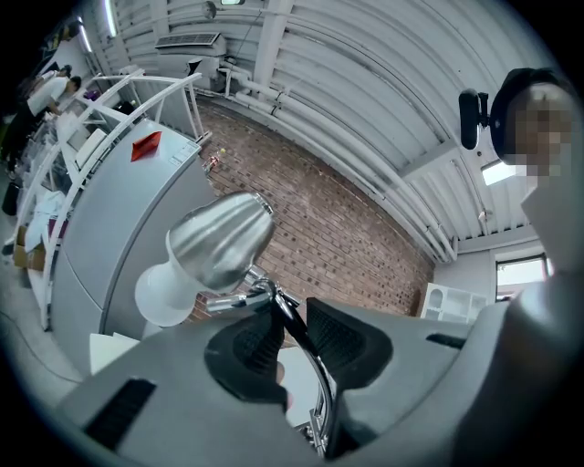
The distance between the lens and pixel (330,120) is 3.4 feet.
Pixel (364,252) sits 4.6 feet from the camera.
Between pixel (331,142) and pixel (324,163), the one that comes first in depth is pixel (331,142).
